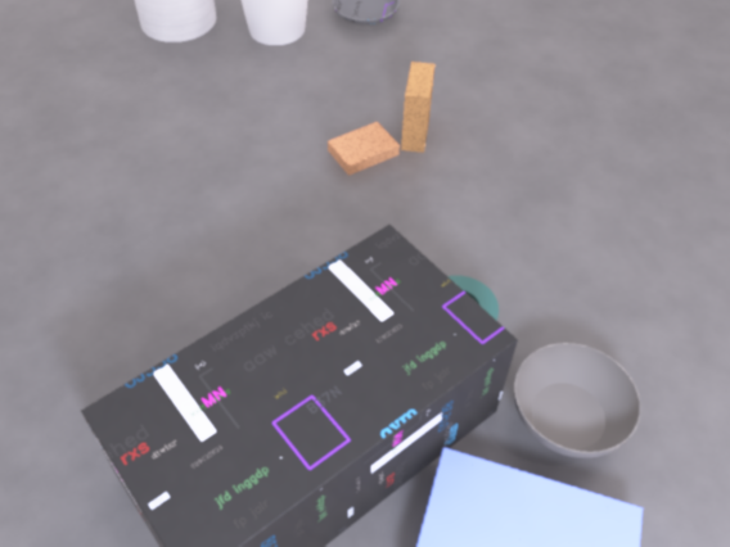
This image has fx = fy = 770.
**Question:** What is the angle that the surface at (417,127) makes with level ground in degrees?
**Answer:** 90

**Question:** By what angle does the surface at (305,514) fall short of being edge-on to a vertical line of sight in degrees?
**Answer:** 0

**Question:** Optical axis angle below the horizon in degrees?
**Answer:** 52

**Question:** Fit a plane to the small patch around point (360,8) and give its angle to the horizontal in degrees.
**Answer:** 0

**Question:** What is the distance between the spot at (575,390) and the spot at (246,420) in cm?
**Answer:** 26

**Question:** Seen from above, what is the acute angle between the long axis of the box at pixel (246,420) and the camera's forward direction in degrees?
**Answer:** 50

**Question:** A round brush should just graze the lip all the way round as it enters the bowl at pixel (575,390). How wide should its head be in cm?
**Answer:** 8

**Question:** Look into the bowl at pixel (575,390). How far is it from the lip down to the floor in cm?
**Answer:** 3

